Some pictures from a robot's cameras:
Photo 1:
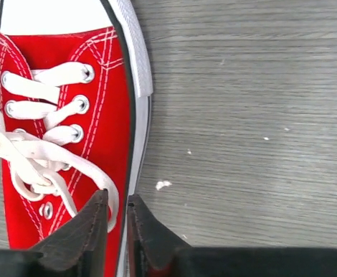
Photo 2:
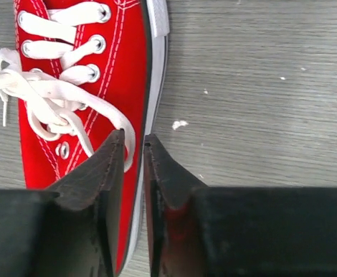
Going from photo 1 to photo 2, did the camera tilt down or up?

Down

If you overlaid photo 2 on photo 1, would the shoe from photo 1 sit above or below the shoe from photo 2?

Below

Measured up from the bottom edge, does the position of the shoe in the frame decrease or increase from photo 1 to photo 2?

Increase

